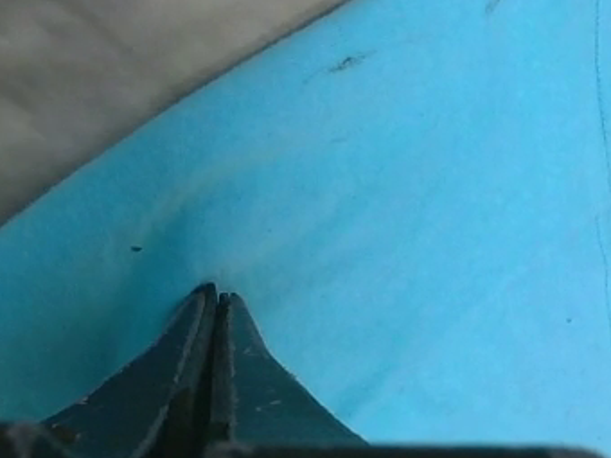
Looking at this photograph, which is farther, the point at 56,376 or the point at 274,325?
the point at 274,325

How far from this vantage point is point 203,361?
10.7 centimetres

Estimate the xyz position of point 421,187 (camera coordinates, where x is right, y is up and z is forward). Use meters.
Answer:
(0.029, 0.011, 0.183)

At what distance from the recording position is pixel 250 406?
86 millimetres

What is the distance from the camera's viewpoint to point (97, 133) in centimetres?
12.7

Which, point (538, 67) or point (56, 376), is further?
point (538, 67)

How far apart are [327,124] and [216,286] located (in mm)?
44

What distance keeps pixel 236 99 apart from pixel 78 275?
0.05 metres

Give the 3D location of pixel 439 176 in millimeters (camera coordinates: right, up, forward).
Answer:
(34, 14, 186)

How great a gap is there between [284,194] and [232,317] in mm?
40

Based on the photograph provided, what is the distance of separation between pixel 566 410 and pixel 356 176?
0.511 ft

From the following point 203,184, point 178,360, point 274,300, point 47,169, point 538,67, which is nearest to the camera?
point 178,360

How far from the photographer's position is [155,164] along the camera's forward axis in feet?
0.44

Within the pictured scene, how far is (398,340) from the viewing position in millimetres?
196

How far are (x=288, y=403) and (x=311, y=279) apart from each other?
83 millimetres

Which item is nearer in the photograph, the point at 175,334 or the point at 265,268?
the point at 175,334

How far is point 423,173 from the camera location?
0.18 metres

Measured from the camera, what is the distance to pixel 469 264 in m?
0.21

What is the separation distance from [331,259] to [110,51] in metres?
0.07

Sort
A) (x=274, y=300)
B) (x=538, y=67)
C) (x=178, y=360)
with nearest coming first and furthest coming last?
(x=178, y=360) < (x=274, y=300) < (x=538, y=67)

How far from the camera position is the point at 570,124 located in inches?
8.51

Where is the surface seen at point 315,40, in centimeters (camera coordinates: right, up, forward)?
(0.2, 4.1, 15.2)

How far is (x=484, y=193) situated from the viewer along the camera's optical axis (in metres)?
0.20
